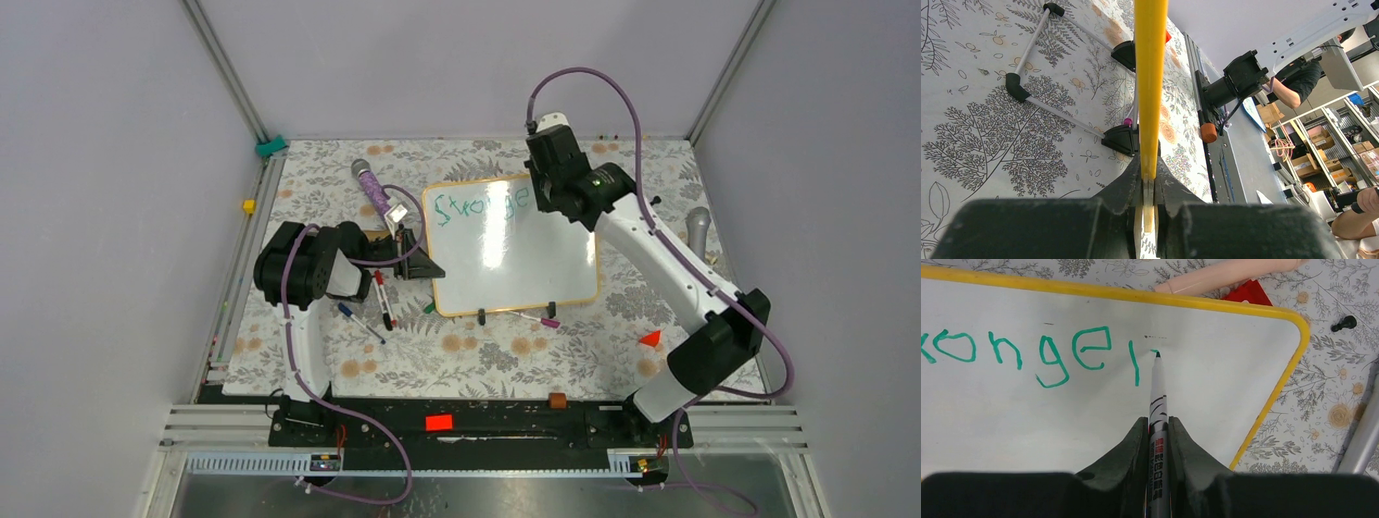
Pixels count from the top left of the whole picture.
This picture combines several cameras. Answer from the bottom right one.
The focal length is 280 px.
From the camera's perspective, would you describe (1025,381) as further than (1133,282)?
No

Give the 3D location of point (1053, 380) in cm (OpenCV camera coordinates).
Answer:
(-7.3, -0.6, 21.7)

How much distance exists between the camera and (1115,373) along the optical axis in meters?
0.21

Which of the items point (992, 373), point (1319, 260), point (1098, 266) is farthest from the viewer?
point (1319, 260)

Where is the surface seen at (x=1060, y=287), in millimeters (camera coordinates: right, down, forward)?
(-53, -59, 167)

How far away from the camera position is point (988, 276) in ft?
0.54

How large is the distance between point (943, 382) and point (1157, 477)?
0.20m

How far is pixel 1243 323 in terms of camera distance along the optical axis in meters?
0.18

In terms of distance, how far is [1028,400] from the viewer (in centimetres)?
23.2

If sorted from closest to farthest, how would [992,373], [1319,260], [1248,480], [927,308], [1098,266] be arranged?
1. [1248,480]
2. [927,308]
3. [992,373]
4. [1098,266]
5. [1319,260]

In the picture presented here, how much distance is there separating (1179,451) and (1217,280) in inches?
13.23

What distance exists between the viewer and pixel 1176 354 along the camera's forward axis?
0.656 feet

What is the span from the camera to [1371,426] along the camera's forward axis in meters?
0.41

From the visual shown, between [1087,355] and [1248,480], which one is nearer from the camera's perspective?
[1248,480]

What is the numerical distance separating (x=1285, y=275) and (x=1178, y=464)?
1.414 ft

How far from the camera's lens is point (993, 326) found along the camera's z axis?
0.607 ft

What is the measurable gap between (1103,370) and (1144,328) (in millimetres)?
48

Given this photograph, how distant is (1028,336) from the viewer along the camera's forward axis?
190 millimetres

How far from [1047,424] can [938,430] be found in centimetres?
10.2

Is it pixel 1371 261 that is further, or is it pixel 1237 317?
pixel 1371 261

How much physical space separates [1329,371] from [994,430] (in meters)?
0.46

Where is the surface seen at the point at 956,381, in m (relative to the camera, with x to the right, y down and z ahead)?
(-0.148, -0.005, 0.219)

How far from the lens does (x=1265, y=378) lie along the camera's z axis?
0.21m
